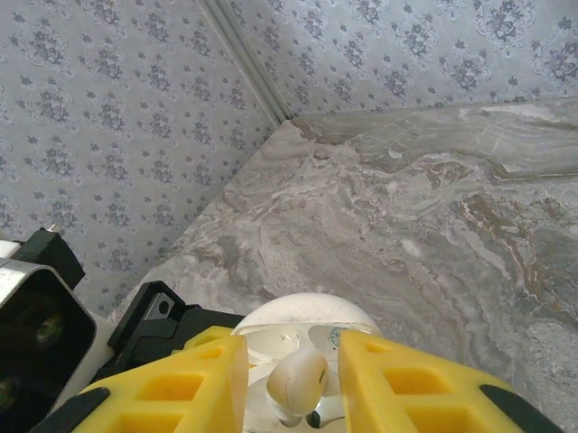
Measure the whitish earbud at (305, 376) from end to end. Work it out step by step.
True size ≈ 1.7 cm
Opposite edges: (272, 406), (325, 360)
Size in the image = √((325 − 272)² + (406 − 360)²) = 70 px
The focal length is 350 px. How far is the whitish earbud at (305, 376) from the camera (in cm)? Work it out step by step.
Depth = focal length × true size / size in the image = 350 × 1.7 / 70 = 8.5 cm
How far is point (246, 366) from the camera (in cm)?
9.3
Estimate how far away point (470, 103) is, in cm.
52.0
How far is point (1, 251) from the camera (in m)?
0.11
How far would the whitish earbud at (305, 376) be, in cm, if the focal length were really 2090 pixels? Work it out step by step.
Depth = focal length × true size / size in the image = 2090 × 1.7 / 70 = 50.8 cm
